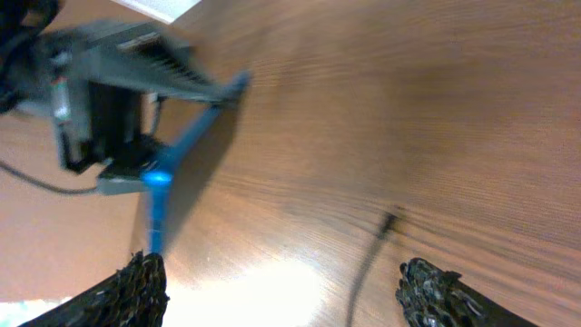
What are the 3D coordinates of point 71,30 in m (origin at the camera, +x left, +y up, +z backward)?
(0.122, 0.074, -0.164)

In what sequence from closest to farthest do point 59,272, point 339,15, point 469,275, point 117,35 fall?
point 117,35 < point 469,275 < point 339,15 < point 59,272

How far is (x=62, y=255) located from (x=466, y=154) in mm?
926

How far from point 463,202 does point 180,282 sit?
53.3cm

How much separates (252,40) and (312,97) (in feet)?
0.679

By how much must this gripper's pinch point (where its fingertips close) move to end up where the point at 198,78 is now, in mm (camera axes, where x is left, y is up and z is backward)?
(60, 91, -102)

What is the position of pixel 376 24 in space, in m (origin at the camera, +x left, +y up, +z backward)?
(-0.094, 0.145, -0.310)

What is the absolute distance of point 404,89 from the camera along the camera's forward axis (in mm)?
275

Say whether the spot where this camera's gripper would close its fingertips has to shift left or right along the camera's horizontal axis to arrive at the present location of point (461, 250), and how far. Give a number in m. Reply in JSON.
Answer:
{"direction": "right", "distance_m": 0.130}

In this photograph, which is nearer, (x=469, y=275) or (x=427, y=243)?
(x=469, y=275)

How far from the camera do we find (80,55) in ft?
0.531

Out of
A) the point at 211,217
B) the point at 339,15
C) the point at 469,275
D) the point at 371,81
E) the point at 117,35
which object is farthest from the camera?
the point at 211,217

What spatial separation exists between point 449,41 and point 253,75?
307mm

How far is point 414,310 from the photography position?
87 mm

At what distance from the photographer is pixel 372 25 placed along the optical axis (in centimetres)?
31.4

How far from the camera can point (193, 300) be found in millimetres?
522

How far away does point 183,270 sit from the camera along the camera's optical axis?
1.877 ft

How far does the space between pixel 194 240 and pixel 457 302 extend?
1.790 feet

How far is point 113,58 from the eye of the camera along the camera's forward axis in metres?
0.164

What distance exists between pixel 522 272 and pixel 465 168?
7.8 centimetres

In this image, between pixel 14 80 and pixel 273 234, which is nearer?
pixel 14 80

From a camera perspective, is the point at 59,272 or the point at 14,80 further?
the point at 59,272

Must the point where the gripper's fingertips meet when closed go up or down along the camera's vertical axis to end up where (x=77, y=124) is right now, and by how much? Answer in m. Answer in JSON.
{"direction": "up", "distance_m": 0.059}

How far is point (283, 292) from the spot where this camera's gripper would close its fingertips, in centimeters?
28.6

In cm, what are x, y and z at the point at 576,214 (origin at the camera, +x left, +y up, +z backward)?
(-17.4, -3.2, -17.6)

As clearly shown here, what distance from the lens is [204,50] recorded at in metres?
0.661

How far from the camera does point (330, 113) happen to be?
0.341 m
